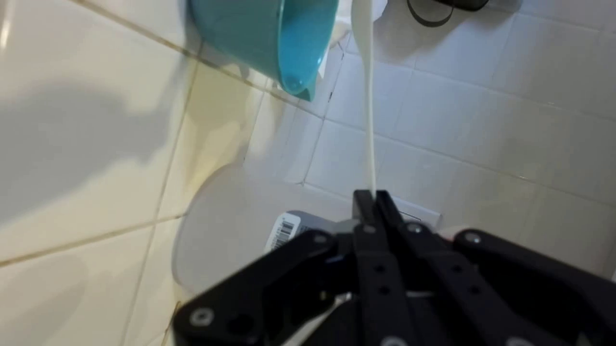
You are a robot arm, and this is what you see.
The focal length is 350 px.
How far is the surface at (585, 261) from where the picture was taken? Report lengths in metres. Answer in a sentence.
The surface at (585, 261) is at a depth of 0.523 metres.
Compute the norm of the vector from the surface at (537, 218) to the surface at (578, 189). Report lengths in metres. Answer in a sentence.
The surface at (537, 218) and the surface at (578, 189) sit about 0.068 metres from each other.
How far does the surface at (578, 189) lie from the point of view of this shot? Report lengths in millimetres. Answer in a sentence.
The surface at (578, 189) lies at roughly 521 millimetres from the camera.
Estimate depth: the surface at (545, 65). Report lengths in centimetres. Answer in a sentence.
From the viewpoint of this photo, the surface at (545, 65) is 51.9 centimetres away.
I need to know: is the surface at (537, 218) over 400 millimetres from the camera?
Yes.
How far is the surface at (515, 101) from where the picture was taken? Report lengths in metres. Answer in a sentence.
The camera sees the surface at (515, 101) at a depth of 0.536 metres.
